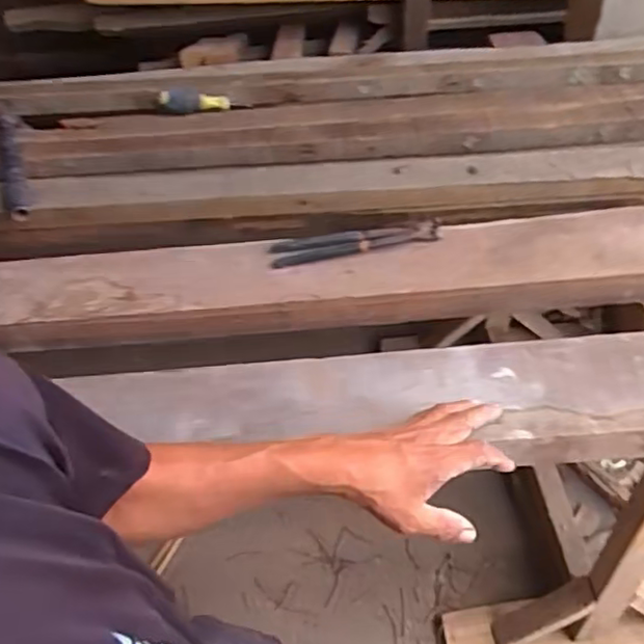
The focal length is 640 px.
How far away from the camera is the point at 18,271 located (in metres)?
0.875

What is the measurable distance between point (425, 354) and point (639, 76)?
63.4 cm

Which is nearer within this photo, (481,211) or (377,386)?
(377,386)

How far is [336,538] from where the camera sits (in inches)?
58.48

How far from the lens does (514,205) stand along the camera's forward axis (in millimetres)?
875

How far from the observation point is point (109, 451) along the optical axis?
45.3 centimetres

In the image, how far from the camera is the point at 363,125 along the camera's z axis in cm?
98.2

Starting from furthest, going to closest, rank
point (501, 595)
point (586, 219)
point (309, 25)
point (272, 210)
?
point (309, 25) → point (501, 595) → point (272, 210) → point (586, 219)

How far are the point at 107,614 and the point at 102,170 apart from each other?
0.844 meters

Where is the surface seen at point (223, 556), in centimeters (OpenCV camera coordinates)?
(-21.2, 51.7, 147.9)

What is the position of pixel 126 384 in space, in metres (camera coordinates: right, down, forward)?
(-0.212, 0.067, 0.729)

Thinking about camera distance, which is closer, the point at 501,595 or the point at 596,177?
the point at 596,177

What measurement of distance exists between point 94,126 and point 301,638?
107.1 centimetres

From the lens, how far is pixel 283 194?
898 millimetres

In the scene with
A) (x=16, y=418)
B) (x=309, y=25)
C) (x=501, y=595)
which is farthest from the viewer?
(x=309, y=25)

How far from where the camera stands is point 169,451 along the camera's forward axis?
0.540m

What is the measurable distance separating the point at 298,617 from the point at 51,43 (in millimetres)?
2155

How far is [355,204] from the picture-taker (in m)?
0.898

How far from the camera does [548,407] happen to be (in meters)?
0.647

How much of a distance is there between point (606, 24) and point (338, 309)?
839mm

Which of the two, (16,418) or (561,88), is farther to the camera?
(561,88)

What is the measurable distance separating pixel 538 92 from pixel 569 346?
502mm

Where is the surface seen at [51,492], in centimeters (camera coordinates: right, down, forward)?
(-12.4, 7.8, 31.4)
